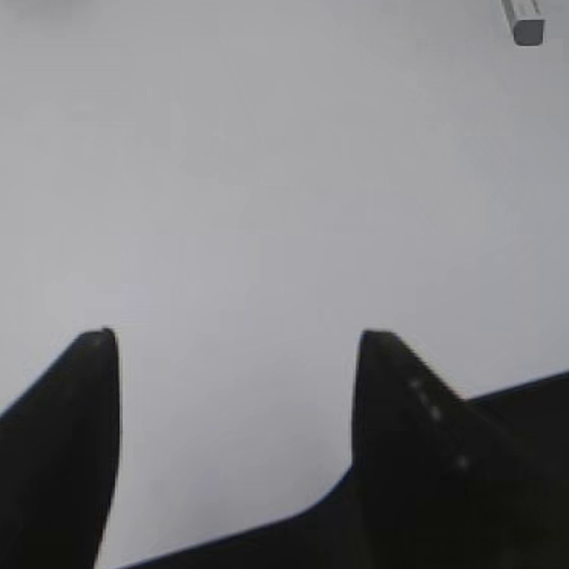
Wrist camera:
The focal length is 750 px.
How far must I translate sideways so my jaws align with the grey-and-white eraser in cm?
That's 16.6 centimetres right.

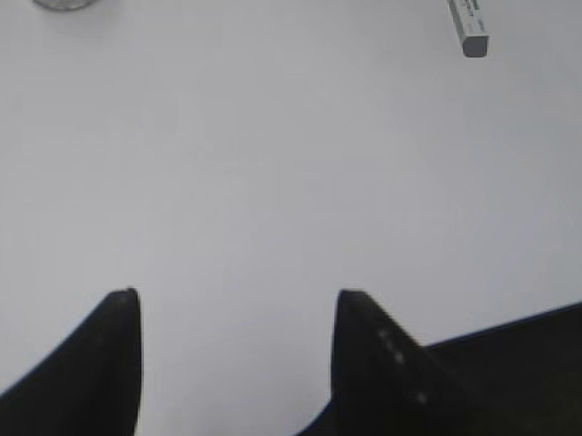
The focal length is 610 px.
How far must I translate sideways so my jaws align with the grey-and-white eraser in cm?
That's 16.6 centimetres right.

